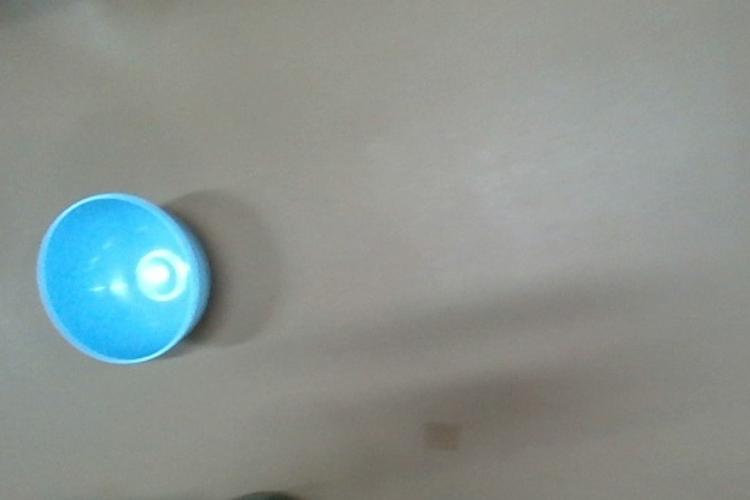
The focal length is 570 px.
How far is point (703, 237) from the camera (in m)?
0.45
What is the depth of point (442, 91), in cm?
45.6
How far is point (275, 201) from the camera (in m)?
0.48
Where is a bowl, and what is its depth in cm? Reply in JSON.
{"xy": [123, 271], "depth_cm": 48.2}
